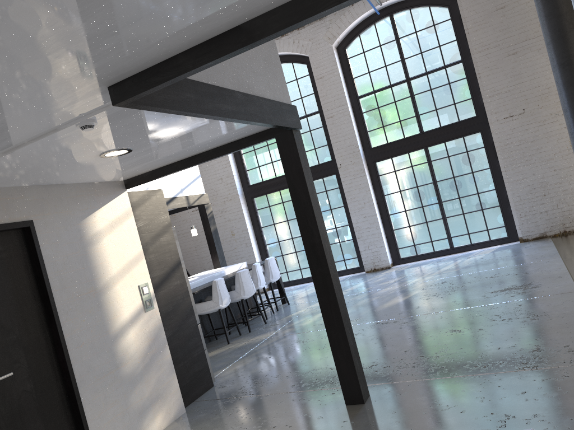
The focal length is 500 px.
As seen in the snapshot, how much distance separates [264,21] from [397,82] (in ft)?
28.9

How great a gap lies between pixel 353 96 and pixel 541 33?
3.57 metres

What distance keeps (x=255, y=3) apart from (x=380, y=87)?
8.98 m

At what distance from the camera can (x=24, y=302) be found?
11.8ft

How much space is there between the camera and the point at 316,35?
33.8ft

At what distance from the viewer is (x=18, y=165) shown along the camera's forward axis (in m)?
3.08

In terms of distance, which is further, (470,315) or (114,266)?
(470,315)

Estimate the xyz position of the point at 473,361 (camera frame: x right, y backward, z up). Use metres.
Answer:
(1.54, -4.12, -1.15)

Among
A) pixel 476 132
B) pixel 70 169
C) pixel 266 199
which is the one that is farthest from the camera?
pixel 266 199

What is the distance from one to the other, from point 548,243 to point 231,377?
5.95 metres

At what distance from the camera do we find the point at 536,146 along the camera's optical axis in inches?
350

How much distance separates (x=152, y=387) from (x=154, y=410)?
0.20 meters

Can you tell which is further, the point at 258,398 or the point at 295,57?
the point at 295,57

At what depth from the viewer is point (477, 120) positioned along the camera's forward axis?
949 cm

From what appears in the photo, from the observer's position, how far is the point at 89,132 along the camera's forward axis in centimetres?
276

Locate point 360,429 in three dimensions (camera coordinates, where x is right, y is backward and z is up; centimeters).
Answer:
(51, -343, -143)

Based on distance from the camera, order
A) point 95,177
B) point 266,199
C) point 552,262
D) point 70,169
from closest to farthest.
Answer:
point 70,169 → point 95,177 → point 552,262 → point 266,199

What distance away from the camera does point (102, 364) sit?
401cm

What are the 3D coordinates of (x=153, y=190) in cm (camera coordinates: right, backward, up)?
(-139, -519, 34)

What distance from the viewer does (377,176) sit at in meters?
10.4

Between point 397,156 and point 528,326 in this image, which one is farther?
point 397,156

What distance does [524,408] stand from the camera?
3133 mm

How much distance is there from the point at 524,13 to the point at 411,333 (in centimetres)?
658
